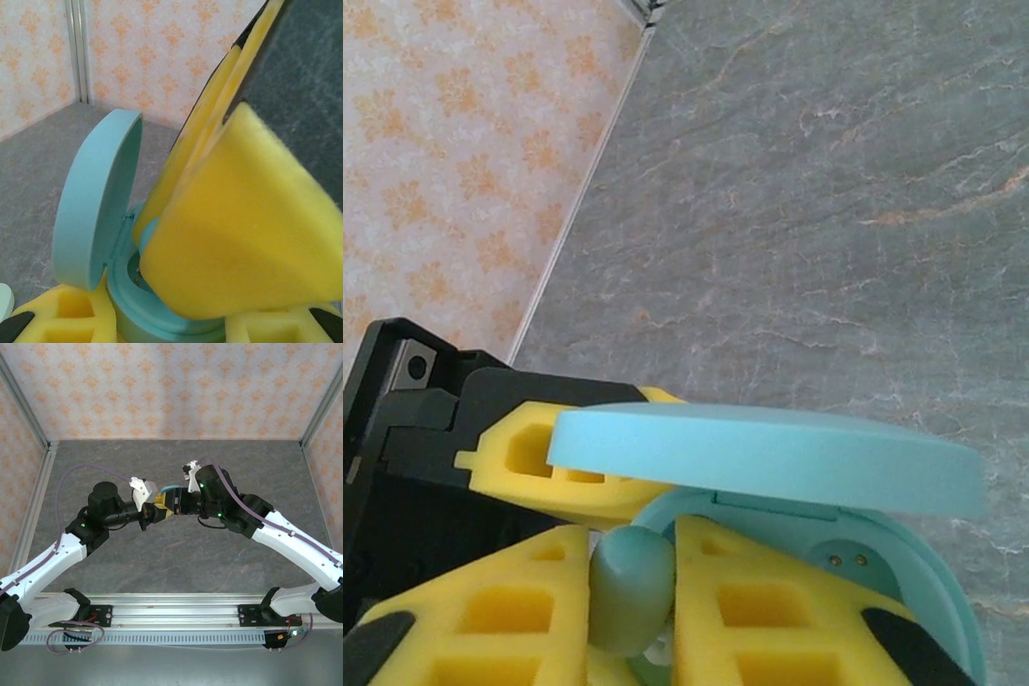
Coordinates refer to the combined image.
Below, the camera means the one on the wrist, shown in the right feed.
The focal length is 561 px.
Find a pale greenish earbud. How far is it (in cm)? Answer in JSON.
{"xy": [632, 579], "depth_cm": 7.6}
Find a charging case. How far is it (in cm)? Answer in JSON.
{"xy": [879, 550], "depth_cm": 8.3}
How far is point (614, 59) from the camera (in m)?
0.771
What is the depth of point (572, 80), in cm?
73.6
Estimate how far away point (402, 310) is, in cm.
65.3
